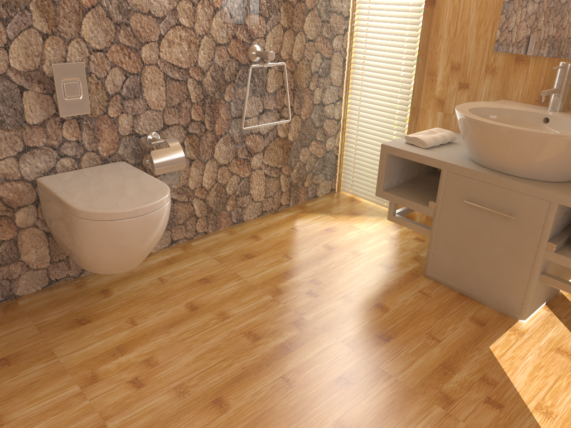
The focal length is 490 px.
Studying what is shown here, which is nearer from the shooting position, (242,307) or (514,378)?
(514,378)

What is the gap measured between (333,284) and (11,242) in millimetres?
1349

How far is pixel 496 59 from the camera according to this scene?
2.33 m

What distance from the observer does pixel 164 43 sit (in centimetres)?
211

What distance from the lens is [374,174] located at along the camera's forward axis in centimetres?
303

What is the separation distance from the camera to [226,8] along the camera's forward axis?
7.43 feet

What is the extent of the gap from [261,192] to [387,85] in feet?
3.08

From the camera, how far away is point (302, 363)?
176 centimetres

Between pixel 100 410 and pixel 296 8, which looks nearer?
pixel 100 410

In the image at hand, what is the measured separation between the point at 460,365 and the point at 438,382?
140mm

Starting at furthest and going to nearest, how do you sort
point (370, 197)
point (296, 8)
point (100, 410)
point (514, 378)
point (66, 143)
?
point (370, 197)
point (296, 8)
point (66, 143)
point (514, 378)
point (100, 410)

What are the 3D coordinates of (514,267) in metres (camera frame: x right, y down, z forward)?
(0.93, 0.22, 2.00)

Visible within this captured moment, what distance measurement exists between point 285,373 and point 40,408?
0.78m

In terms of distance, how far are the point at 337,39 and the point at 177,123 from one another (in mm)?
1113

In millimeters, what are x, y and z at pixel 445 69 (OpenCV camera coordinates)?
(819, -739, 2526)

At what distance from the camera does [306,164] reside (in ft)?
9.77

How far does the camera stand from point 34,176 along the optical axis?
1.93m

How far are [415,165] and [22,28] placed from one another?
1827 mm

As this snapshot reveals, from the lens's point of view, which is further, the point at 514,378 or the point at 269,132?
the point at 269,132

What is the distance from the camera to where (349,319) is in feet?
6.59

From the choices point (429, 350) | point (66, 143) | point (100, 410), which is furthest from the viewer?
point (66, 143)

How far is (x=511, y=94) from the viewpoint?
2.32 meters

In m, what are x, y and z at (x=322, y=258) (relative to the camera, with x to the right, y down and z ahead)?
(0.18, 0.22, 2.47)
